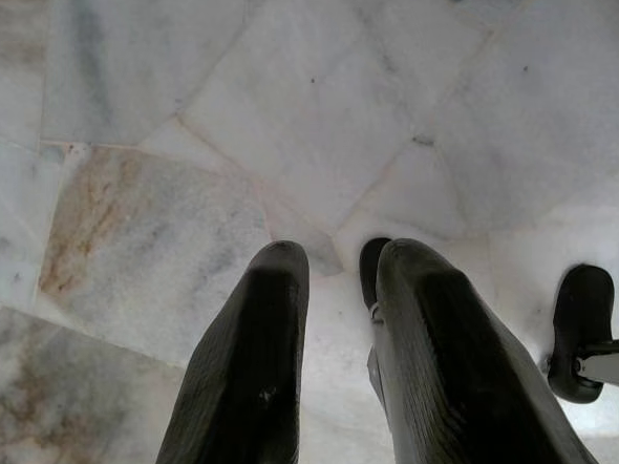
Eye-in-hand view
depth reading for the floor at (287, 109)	670 mm.
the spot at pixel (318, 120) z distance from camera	665 mm.
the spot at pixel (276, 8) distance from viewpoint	670 mm.
